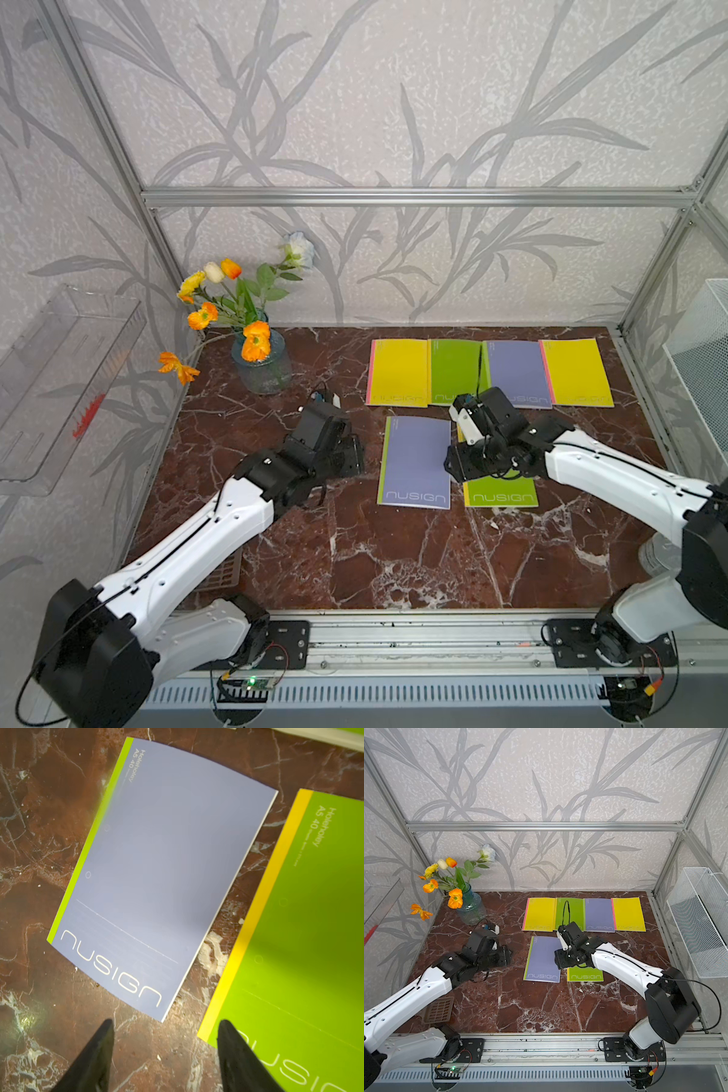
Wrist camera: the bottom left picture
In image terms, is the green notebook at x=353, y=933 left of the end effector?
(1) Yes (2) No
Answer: 2
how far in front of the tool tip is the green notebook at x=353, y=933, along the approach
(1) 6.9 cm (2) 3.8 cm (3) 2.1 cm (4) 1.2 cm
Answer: 1
